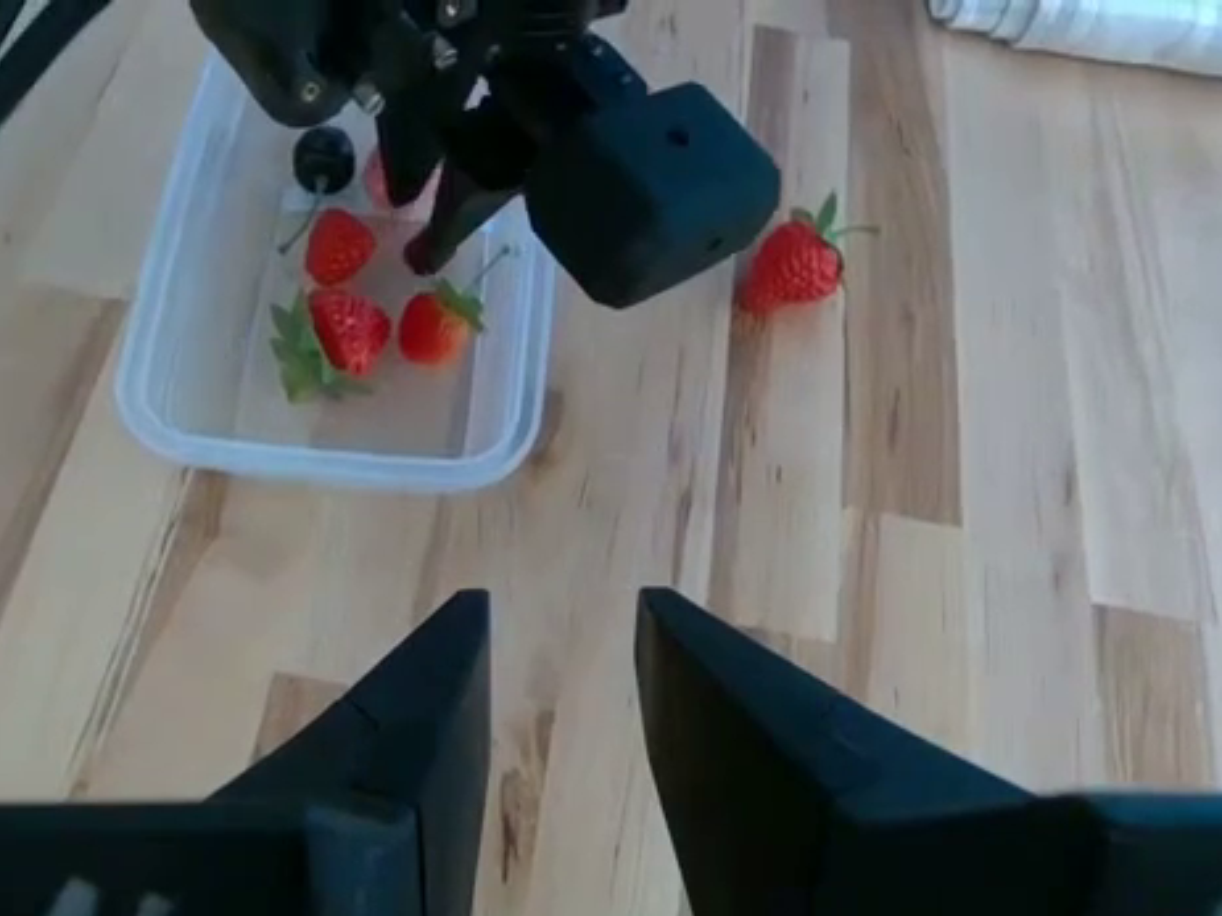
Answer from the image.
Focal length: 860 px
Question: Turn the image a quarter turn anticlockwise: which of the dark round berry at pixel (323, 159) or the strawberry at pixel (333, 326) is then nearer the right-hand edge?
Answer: the strawberry

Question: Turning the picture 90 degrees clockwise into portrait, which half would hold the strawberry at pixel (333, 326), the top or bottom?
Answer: top

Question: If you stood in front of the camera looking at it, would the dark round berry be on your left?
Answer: no

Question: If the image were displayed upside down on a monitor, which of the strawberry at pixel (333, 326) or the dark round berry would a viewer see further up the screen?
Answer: the strawberry

